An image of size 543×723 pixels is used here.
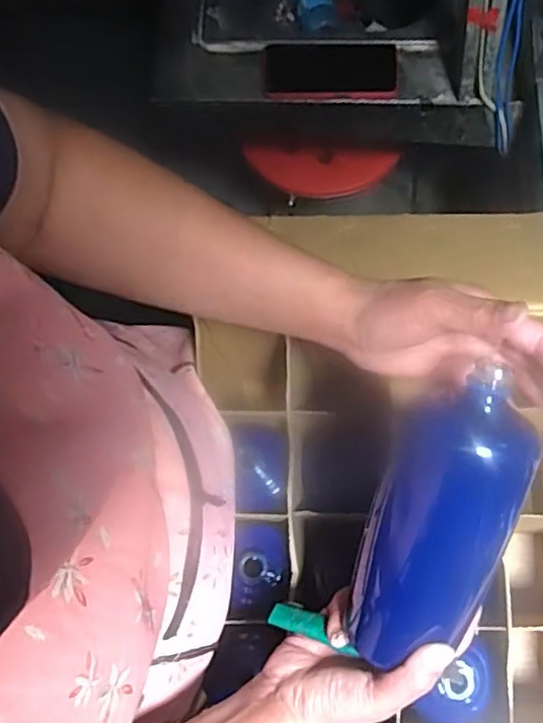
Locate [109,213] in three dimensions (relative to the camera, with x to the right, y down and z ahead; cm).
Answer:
(-8.3, -7.9, 38.3)

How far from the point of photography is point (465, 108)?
0.787 metres

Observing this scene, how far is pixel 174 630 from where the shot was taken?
434 millimetres

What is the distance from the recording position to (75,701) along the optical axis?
25.3 cm

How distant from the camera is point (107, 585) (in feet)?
0.948

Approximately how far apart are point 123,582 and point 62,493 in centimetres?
9.5

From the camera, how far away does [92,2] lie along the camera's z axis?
1749mm

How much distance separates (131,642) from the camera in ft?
0.962

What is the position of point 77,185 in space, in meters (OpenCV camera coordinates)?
(-0.099, -0.093, 0.382)

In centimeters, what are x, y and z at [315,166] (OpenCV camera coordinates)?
(8.8, -30.7, 105.1)

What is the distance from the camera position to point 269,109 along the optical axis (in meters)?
0.834

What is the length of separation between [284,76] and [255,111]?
5.6 centimetres

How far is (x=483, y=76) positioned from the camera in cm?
74.0

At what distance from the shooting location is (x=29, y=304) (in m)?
0.296

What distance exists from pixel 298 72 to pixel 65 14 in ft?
3.830
